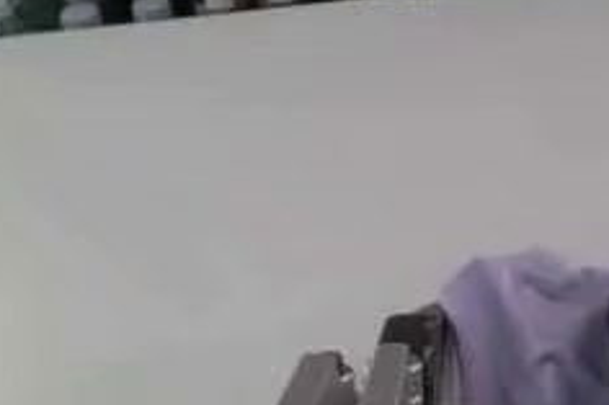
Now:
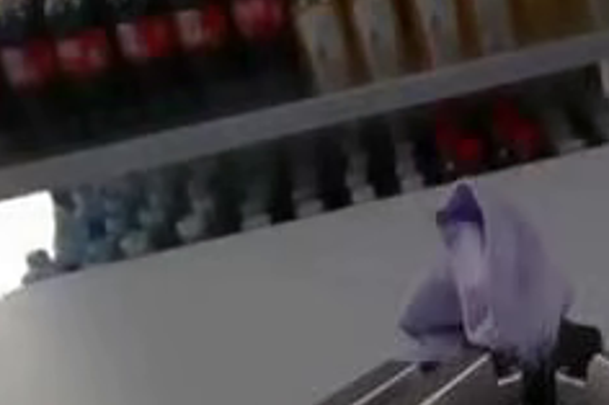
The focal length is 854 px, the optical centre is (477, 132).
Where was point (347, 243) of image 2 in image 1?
[130, 93]
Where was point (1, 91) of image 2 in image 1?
out of view
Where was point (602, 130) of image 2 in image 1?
out of view
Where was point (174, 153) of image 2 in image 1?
out of view
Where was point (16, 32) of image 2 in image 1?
out of view
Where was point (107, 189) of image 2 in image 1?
out of view
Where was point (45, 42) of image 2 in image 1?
out of view
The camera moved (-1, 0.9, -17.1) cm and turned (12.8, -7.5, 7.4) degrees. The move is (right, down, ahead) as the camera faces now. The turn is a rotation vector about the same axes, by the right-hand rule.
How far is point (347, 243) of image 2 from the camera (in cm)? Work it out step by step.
Match in image 1: (130, 93)
Lens distortion: small
With the camera's turn undone = (130, 93) rotated by (-12.8, 7.5, -7.4) degrees = (259, 320)
Parallax in x = 259 - 347 = -88 px
Pixels from centre = 259 - 477 = -218 px
Depth = (focal length * move right - pixels from centre * move ahead) / parallax = (854 * (-1) - (-218) * (-17.1)) / (-88) = (-854 - 3727.8) / (-88) = -4581.8 / (-88) = 52.1 cm
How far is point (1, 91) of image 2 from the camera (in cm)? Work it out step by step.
Match in image 1: out of view, so can't triangulate
Depth ~ 103.1 cm
